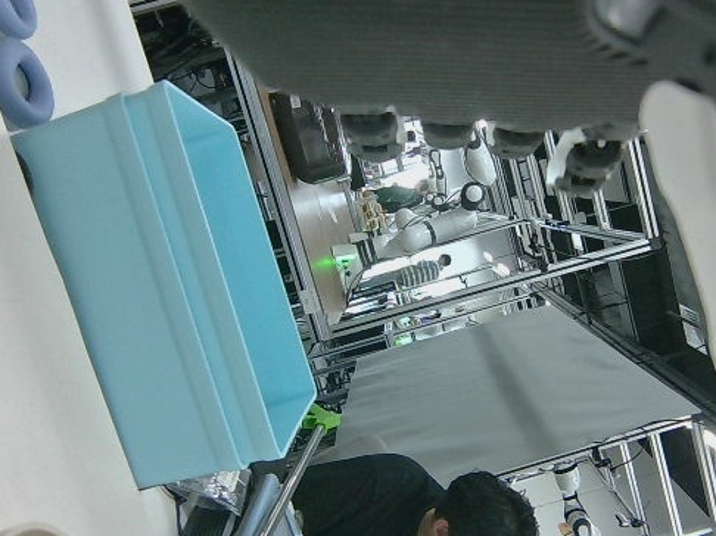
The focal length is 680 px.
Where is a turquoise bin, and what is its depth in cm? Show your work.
Location: (148, 211)
Opposite edges: (110, 99), (238, 468)
Apparent size = sqrt((238 - 110)^2 + (468 - 99)^2) = 391 px
Physical size: about 30.8 cm
Distance = focal length * physical size / apparent size = 680 * 30.8 / 391 = 53.6 cm
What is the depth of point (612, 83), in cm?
8.4
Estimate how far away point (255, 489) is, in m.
0.86
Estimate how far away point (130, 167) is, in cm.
53.1
